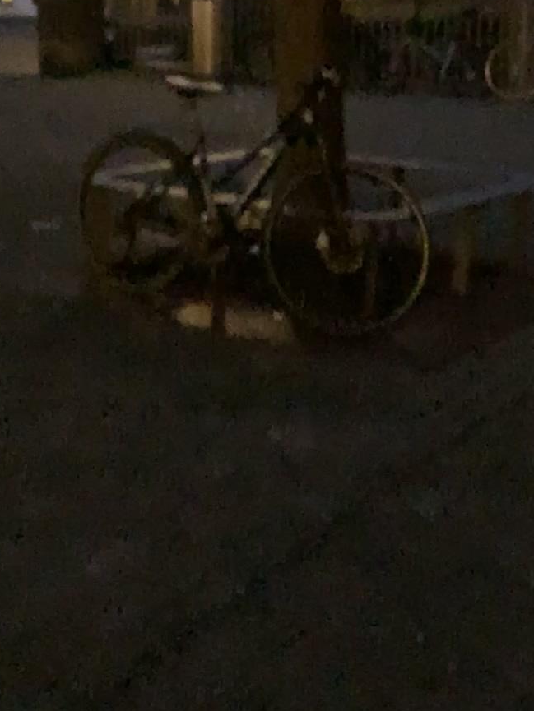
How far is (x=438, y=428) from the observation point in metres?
4.08

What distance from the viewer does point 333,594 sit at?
2.96 meters

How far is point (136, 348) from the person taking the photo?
479cm

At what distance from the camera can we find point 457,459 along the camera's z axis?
3.83m

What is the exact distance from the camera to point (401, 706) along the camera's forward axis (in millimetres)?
2505

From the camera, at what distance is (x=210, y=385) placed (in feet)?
14.5

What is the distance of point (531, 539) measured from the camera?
129 inches

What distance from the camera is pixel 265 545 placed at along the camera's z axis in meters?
3.20

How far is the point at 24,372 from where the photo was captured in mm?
4461
